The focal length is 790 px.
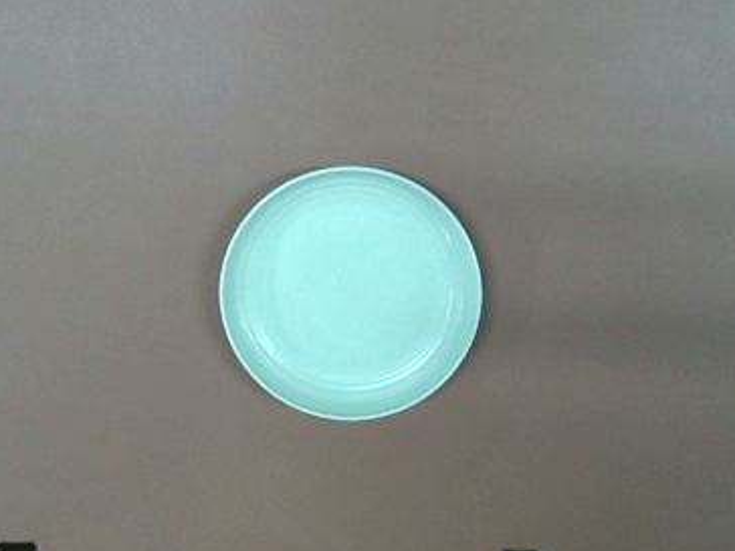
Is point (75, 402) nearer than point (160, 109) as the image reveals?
No

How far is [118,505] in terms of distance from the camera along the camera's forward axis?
2.167 feet

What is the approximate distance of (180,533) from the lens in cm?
66.8

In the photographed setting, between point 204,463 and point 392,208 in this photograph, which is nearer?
point 392,208

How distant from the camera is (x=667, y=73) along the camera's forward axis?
0.589 metres

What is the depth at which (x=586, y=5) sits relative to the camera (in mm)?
578

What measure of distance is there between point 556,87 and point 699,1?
116 millimetres

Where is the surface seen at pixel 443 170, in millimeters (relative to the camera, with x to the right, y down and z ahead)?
(57, -79, 602)

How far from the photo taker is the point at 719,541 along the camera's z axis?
2.224ft

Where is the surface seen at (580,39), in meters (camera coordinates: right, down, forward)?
(0.154, -0.172, 0.583)

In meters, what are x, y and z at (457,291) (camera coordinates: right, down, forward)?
(0.069, 0.013, 0.613)

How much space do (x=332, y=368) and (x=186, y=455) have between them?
0.147 meters

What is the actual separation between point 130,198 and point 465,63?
0.900ft

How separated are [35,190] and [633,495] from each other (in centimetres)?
54.9

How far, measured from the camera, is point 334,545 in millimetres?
672

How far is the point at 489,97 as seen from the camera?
59.1 cm

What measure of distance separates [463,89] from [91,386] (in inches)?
14.98

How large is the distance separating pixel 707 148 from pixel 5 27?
533 mm

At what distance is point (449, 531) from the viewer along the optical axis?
2.202 ft

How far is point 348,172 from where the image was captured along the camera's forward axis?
579 mm
